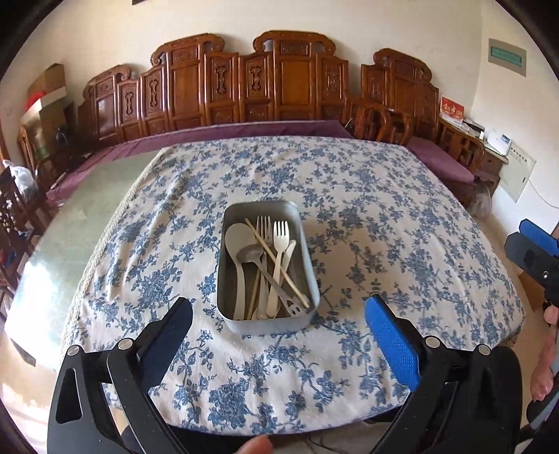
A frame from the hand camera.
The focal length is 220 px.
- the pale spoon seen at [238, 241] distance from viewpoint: 34 centimetres
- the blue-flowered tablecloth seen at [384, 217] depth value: 43 centimetres
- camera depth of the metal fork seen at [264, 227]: 37 centimetres
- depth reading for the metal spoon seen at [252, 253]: 33 centimetres
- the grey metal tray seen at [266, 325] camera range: 24 centimetres
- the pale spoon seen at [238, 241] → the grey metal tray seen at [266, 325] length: 15 centimetres
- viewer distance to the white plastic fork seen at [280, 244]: 34 centimetres
